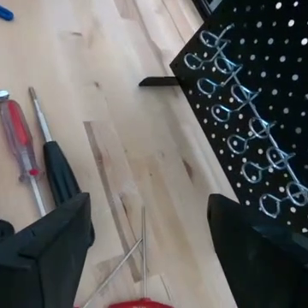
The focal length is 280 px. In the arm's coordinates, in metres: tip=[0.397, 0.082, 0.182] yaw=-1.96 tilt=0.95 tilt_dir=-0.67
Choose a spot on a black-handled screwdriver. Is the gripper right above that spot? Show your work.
Black-handled screwdriver: pixel (59, 171)
Going straight down, the gripper lands at: (63, 270)
Gap right in the picture ≈ -0.018 m
Gap up in the picture ≈ 0.090 m
Picture right, in the arm's axes = (cos(yaw), sin(yaw)) = (cos(-1.96), sin(-1.96)) = (-0.379, -0.925)
Picture up, in the arm's axes = (-sin(yaw), cos(yaw)) = (0.925, -0.379)
Move = gap right × picture right + gap up × picture up = -0.018 × (-0.379, -0.925) + 0.090 × (0.925, -0.379) = (0.090, -0.017) m
Target = tip + move = (0.397, 0.082) + (0.090, -0.017) = (0.487, 0.065) m
Distance to move = √(0.090² + (-0.017)²) = 0.092 m
Lined up (within 0.02 m)? 0.092 ≥ 0.02, so no
